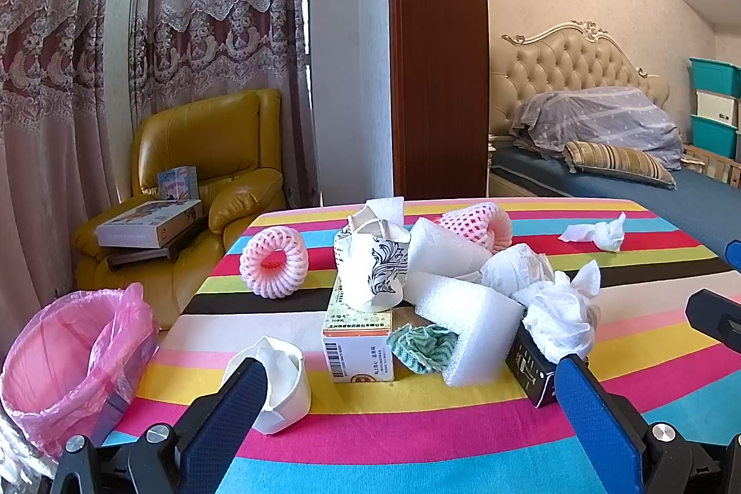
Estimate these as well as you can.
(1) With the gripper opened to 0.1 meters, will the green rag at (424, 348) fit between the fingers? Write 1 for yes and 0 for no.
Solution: 1
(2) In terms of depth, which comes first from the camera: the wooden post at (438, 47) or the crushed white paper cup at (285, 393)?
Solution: crushed white paper cup
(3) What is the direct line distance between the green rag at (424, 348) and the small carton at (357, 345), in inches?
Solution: 1.9
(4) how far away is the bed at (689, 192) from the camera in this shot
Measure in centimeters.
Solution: 127.8
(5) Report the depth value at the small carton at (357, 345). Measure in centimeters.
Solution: 23.5
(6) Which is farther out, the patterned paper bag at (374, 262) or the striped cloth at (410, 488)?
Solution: patterned paper bag
